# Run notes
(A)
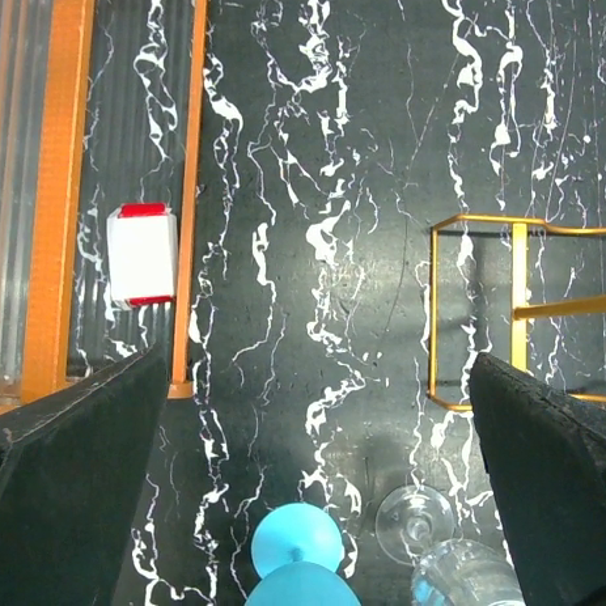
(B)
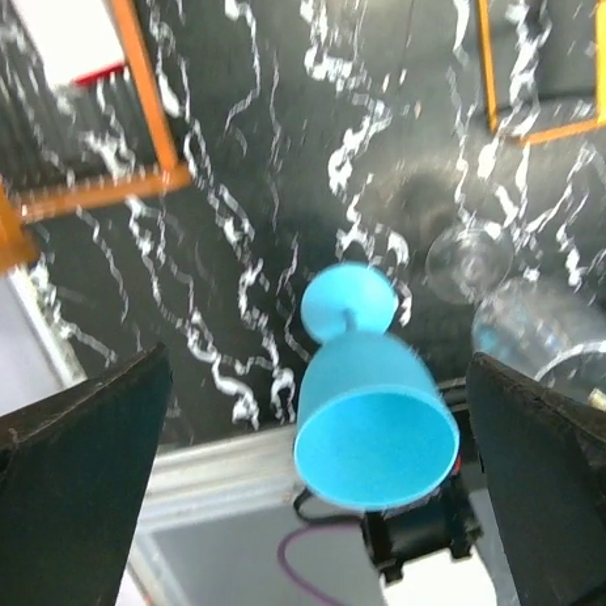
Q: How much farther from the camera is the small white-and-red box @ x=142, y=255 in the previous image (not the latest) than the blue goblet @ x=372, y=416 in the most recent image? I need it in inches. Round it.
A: 4 in.
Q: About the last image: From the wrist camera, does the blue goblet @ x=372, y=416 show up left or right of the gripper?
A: Right.
